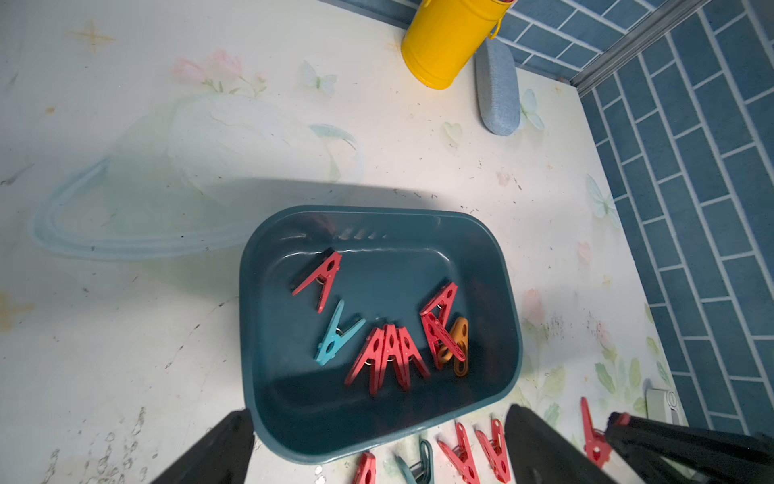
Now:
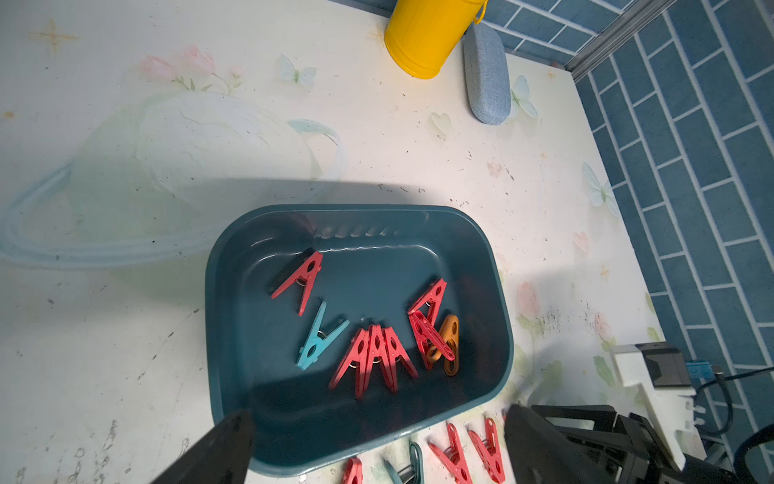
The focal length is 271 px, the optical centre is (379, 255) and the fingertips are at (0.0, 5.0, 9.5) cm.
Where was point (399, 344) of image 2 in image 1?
[412, 344]
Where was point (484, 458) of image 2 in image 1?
[490, 457]
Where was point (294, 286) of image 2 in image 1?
[314, 284]
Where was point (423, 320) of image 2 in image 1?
[435, 321]
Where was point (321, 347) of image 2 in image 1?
[339, 344]
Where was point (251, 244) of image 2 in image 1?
[276, 242]
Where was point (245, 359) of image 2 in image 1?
[267, 353]
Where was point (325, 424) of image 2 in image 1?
[342, 418]
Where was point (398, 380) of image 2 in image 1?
[410, 379]
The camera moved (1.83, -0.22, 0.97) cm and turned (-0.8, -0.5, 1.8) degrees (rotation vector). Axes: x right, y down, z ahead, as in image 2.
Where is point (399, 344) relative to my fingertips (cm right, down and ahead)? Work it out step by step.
Match in image 1: (412, 344)
Lens distortion: small
Corrected for the turn = (412, 344) rotated by (0.8, 0.5, -1.8) degrees = (417, 339)
Shift in x = 417 - 399 = 18 px
Pixels from centre = 417 - 379 = 38 px
Depth = (focal length × move right - pixels from centre × move ahead) / shift = (271 × 1.83 - 38 × 0.97) / 18 = (495.93 - 36.86) / 18 = 459.07 / 18 = 25.5 cm
Right of the camera ≈ 1.9 cm
Down from the camera ≈ 7.8 cm
Offset = (right, down, depth) - fingertips = (1.9, 7.8, 25.5) - (0.0, 5.0, 9.5) = (1.9, 2.8, 16.0) cm
Would closing now pinch that exact spot? no
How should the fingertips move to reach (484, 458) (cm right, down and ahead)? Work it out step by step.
Match in image 1: (490, 457)
Lens distortion: small
Corrected for the turn = (490, 457) rotated by (0.8, 0.5, -1.8) degrees = (498, 448)
Shift in x = 498 - 484 = 14 px
Pixels from centre = 498 - 379 = 119 px
Depth = (focal length × move right - pixels from centre × move ahead) / shift = (271 × 1.83 - 119 × 0.97) / 14 = (495.93 - 115.43) / 14 = 380.5 / 14 = 27.2 cm
Right of the camera ≈ 10.6 cm
Down from the camera ≈ 19.0 cm
Offset = (right, down, depth) - fingertips = (10.6, 19.0, 27.2) - (0.0, 5.0, 9.5) = (10.6, 14.0, 17.7) cm
Would closing now pinch that exact spot? no
